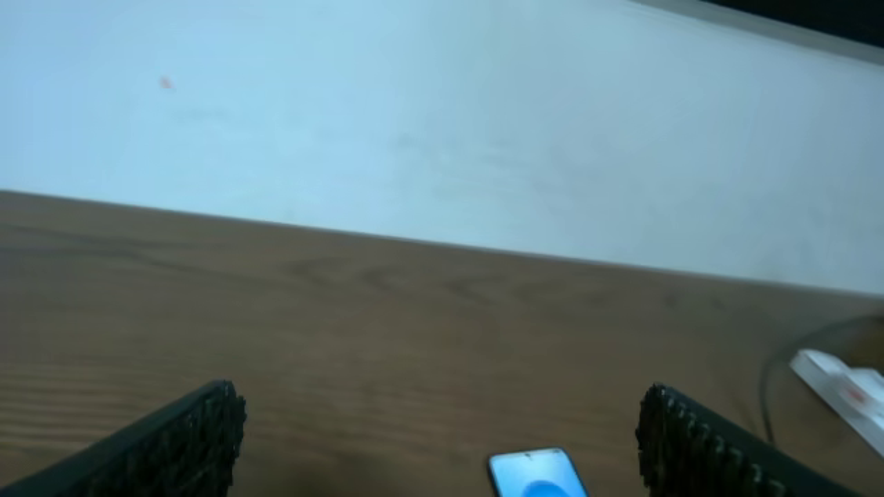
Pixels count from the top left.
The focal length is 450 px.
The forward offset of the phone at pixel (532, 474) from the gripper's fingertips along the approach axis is 18 centimeters.
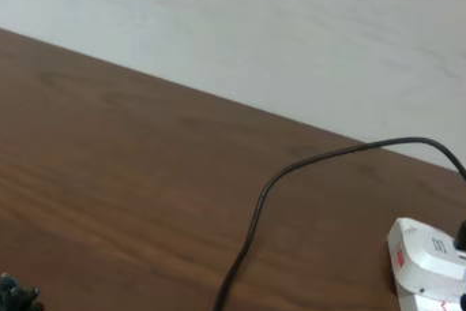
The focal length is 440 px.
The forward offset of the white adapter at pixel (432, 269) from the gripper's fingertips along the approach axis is 18 centimeters.
